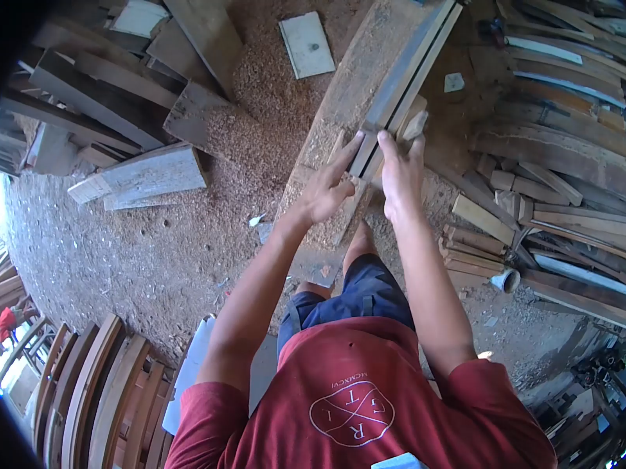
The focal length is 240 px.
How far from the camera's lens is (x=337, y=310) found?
584mm

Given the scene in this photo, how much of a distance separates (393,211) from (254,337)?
0.934 ft

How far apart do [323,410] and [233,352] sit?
15.1 centimetres

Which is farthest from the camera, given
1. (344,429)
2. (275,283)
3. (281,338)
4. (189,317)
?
(189,317)

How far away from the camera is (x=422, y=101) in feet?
1.155

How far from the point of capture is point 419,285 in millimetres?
329

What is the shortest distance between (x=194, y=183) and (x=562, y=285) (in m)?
2.279

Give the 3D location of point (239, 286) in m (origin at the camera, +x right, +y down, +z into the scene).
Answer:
(-0.119, 0.082, 0.368)

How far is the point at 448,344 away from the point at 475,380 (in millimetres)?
81

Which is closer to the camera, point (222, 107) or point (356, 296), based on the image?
point (356, 296)

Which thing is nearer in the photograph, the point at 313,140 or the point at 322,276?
the point at 313,140

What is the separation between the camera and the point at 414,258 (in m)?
0.324

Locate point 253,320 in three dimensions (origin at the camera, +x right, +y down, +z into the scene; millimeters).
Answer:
(-93, 129, 342)

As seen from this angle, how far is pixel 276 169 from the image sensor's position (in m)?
1.104

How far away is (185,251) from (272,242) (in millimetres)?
1188

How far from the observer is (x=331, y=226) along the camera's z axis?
586 millimetres

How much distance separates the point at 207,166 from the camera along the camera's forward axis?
1.070 m

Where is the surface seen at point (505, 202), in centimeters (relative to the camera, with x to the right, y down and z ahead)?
(113.3, -20.7, 108.9)

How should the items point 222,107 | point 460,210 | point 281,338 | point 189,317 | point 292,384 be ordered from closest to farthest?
1. point 292,384
2. point 281,338
3. point 222,107
4. point 460,210
5. point 189,317

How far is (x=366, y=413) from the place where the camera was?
20.6 cm

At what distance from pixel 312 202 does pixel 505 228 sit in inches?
59.22

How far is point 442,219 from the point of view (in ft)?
4.100

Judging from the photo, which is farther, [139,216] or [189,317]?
[189,317]
